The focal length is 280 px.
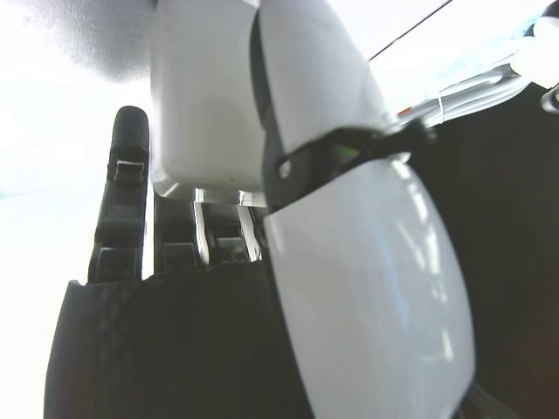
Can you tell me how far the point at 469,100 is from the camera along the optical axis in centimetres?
29.3

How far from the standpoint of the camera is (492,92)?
286mm
